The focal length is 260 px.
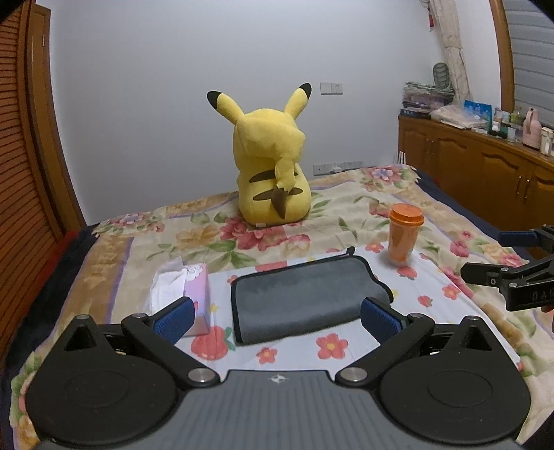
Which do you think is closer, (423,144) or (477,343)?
(477,343)

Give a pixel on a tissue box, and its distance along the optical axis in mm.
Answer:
(199,289), 460 mm

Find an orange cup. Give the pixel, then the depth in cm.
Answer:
(403, 239), 52.2 cm

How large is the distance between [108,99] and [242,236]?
1.458m

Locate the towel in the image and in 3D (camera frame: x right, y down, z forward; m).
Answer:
(305, 299), at (0.049, 0.116, 0.483)

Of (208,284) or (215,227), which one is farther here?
(215,227)

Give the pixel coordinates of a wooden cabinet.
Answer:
(485, 180)

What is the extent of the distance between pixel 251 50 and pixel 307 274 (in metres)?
1.524

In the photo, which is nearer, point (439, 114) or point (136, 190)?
point (439, 114)

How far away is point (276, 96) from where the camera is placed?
5.003 ft

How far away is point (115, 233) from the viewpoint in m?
0.794

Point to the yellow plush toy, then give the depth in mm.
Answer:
(273, 173), 747 mm

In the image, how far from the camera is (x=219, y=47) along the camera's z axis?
4.172 ft

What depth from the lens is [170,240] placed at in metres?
0.789

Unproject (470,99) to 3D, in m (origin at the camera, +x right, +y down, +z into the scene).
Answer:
(1.376, -1.012, 1.270)

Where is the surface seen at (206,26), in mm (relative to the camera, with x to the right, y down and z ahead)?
(-468, -1354, 1167)

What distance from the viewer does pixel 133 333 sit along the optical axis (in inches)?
3.01

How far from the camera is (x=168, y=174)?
1611 millimetres

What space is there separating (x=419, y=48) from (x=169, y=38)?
1.889m

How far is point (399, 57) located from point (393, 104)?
41.6cm

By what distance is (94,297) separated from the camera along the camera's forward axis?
51.6 centimetres

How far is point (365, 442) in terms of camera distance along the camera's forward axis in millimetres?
36
